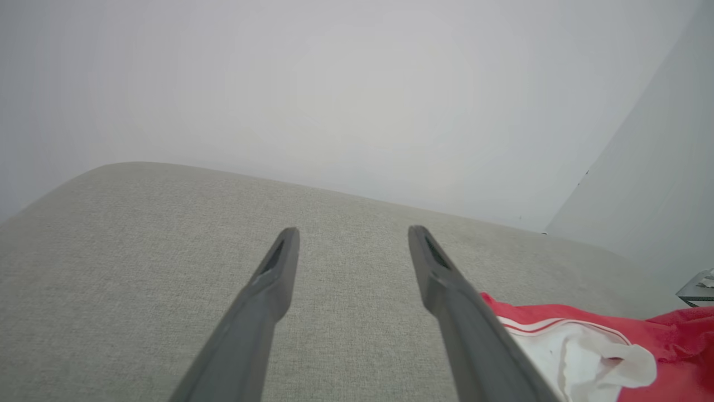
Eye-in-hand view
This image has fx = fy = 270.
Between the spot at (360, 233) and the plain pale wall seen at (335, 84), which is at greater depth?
Between the spot at (360, 233) and the plain pale wall seen at (335, 84), the object deeper in the scene is the plain pale wall seen at (335, 84).
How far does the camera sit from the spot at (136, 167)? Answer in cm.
Seen from the camera, the spot at (136, 167) lies at a depth of 40.0 cm.
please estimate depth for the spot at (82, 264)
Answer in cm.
The camera is separated from the spot at (82, 264) by 23.6 cm.
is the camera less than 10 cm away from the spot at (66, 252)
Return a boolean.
False
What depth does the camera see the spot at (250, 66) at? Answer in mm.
Relative to the camera, the spot at (250, 66) sits at a depth of 517 mm.
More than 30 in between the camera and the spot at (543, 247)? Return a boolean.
False
